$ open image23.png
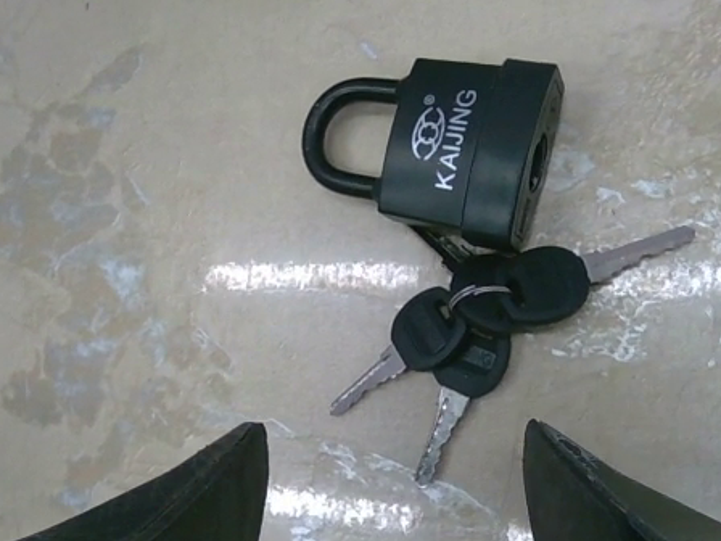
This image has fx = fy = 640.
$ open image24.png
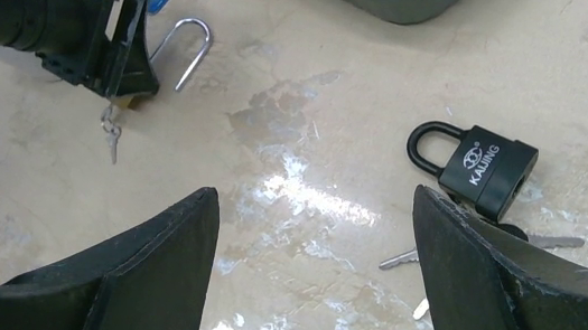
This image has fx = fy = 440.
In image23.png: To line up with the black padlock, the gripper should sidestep right.
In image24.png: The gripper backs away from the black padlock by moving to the left.
